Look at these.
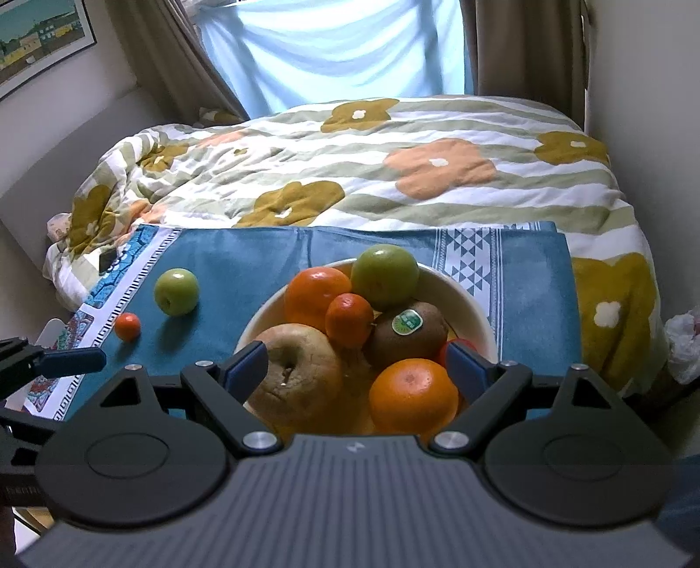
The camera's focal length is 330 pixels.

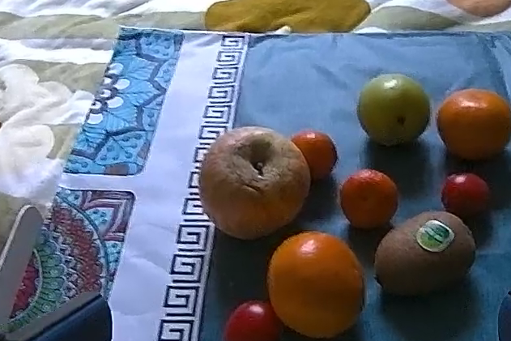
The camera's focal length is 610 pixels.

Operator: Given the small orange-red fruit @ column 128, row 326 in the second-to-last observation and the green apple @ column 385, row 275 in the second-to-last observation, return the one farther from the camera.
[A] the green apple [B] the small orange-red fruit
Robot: B
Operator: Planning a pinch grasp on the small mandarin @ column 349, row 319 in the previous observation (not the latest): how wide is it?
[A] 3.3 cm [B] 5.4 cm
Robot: A
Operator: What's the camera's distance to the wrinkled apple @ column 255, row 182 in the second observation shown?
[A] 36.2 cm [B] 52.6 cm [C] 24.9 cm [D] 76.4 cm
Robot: A
